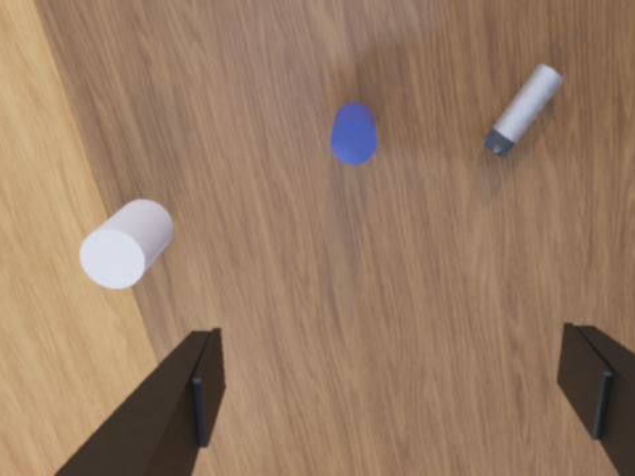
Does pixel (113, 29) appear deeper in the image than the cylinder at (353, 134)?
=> yep
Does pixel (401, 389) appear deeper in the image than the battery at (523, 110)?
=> yep
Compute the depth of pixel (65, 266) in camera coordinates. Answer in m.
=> roughly 1.385 m
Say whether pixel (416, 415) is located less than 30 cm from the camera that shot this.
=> nope
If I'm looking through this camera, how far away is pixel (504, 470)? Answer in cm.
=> roughly 56.2 cm
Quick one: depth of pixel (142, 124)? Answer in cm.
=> roughly 46.9 cm
